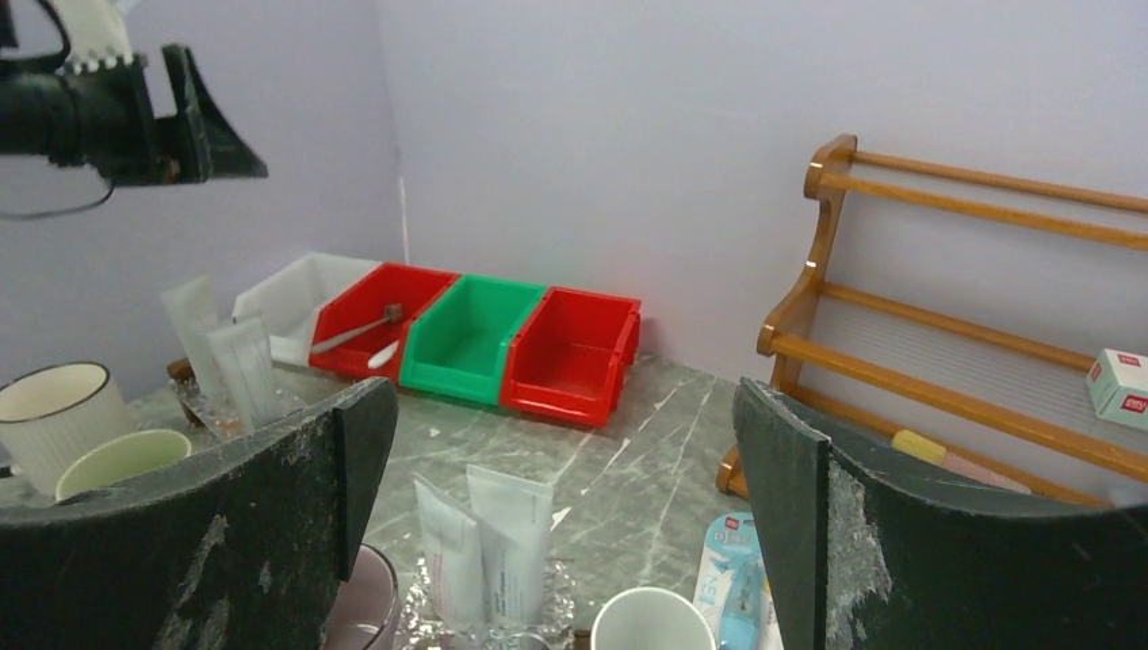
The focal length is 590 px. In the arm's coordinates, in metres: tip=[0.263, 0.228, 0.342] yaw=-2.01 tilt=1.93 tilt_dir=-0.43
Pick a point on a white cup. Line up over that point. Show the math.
White cup: pixel (647, 619)
Spot straight below the gripper: below the picture
Error right in the picture ≈ 0.050 m
Error up in the picture ≈ 0.099 m
Picture right, in the arm's axes = (cos(yaw), sin(yaw)) = (cos(-2.01), sin(-2.01)) = (-0.425, -0.905)
Picture up, in the arm's axes = (-sin(yaw), cos(yaw)) = (0.905, -0.425)
Move = error right × picture right + error up × picture up = 0.050 × (-0.425, -0.905) + 0.099 × (0.905, -0.425) = (0.068, -0.087) m
Target = tip + move = (0.263, 0.228) + (0.068, -0.087) = (0.331, 0.141) m
Distance to move = √(0.068² + (-0.087)²) = 0.110 m
Lined up before moving (within 0.02 m)? 0.110 ≥ 0.02, so no
